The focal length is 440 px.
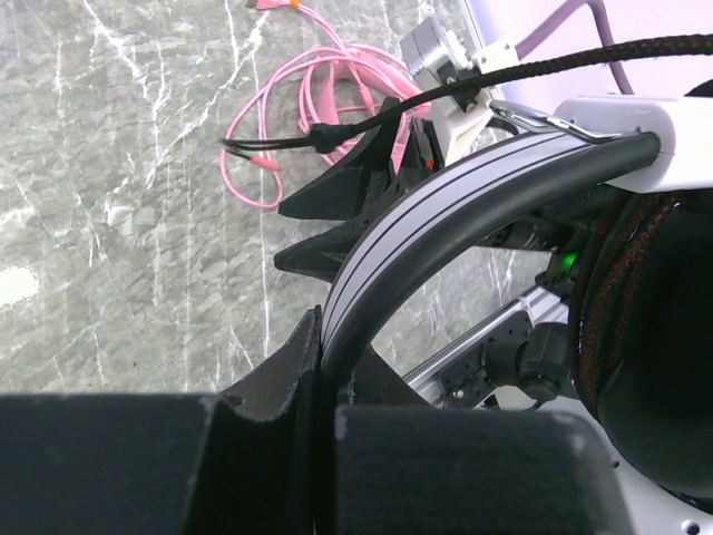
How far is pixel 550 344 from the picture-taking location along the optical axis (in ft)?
1.638

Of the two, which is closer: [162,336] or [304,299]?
[162,336]

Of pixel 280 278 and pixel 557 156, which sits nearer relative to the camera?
pixel 557 156

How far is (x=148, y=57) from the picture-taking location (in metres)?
0.423

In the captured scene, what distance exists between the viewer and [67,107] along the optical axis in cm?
38.2

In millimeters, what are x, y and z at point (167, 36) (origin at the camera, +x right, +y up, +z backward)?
(-189, 236, -435)

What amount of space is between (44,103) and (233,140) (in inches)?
6.49

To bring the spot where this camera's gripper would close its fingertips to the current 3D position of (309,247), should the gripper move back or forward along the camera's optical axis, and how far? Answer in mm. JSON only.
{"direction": "forward", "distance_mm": 143}

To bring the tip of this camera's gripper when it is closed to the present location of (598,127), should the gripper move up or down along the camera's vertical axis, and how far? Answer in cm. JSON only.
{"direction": "up", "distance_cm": 4.8}

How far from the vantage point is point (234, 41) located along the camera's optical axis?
472mm

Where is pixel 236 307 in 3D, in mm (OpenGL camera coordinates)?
(-120, -37, -442)

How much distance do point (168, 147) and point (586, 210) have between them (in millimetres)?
371

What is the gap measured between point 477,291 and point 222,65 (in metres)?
0.434

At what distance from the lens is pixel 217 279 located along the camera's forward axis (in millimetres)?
435

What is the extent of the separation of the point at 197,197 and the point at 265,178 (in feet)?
0.251

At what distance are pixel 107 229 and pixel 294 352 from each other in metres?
0.358

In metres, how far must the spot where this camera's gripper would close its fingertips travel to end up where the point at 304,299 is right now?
0.337

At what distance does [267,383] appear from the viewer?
85 mm

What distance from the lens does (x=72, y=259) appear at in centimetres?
37.2

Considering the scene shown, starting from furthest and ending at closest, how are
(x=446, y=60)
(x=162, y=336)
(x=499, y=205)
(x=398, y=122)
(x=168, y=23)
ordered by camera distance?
1. (x=168, y=23)
2. (x=162, y=336)
3. (x=398, y=122)
4. (x=446, y=60)
5. (x=499, y=205)

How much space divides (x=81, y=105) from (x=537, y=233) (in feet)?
1.317

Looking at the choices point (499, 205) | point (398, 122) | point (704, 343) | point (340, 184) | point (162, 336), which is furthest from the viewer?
point (162, 336)

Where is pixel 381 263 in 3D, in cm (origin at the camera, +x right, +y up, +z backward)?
(0.5, 0.1, -8.9)

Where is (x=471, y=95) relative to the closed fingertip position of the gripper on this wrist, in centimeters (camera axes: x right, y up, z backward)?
(6.8, 11.0, -8.0)

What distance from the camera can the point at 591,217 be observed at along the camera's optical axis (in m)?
0.263

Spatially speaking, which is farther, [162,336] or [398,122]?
[162,336]

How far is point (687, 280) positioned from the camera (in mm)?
116
